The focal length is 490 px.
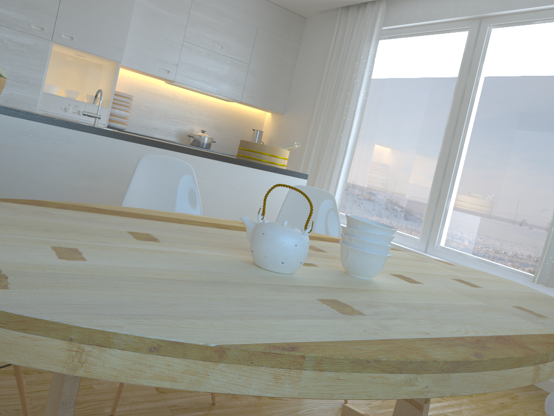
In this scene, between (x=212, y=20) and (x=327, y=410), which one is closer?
(x=327, y=410)

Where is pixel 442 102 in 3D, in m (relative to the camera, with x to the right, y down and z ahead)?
(1.38, -0.88, 4.03)

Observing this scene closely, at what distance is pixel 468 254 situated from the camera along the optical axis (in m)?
3.66

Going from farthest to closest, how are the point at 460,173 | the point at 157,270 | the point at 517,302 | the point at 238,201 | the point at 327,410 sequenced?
the point at 460,173
the point at 238,201
the point at 327,410
the point at 517,302
the point at 157,270

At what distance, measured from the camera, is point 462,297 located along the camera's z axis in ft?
4.73

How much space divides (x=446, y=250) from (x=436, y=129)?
1.01 metres

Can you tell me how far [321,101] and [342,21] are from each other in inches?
33.5

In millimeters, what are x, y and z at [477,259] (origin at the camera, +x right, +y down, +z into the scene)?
(1465, 371, 3602)

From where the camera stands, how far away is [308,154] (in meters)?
5.11

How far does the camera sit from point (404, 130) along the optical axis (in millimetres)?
4324

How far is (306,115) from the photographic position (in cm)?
535

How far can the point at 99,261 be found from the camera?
94 cm

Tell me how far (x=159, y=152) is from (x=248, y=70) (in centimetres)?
274

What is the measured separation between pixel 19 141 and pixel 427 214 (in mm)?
2974

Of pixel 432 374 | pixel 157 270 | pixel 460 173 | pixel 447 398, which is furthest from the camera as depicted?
pixel 460 173

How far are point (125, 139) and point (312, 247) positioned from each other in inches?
59.9

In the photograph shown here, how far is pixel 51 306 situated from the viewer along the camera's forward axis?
0.68 meters

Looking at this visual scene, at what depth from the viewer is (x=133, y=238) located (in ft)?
3.98

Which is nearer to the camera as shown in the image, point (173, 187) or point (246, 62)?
point (173, 187)

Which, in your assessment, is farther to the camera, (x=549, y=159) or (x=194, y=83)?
(x=194, y=83)

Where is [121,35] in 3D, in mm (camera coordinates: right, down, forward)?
(-1401, -1556, 4320)

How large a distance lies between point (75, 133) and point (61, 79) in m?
2.43

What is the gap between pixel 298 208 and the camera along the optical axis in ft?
8.46
